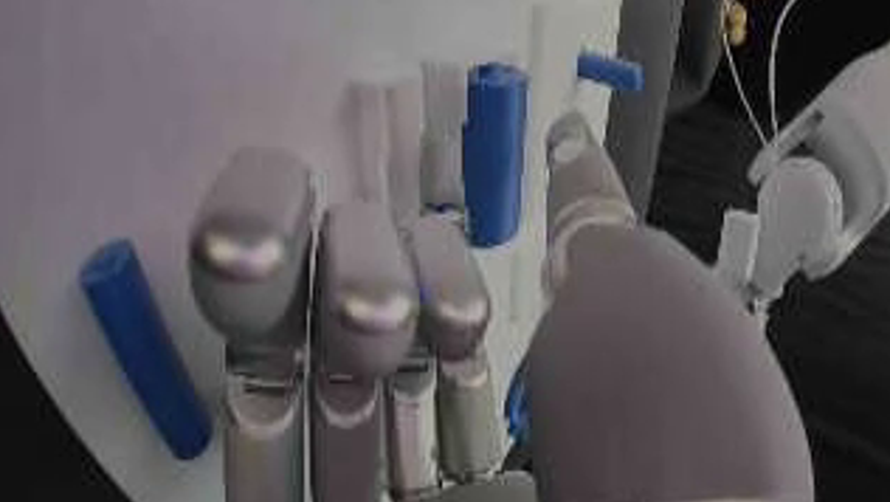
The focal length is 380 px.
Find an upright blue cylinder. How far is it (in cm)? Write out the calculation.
Pixel: (497, 153)
Edges: (464, 153), (523, 157)
Apparent span = √((523 − 464)² + (157 − 153)²) = 59 px
True span ≈ 2.3 cm
Distance = focal length × true span / apparent span = 380 × 2.3 / 59 = 14.8 cm
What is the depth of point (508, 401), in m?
0.316
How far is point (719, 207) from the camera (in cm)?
155.5
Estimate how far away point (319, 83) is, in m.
0.100
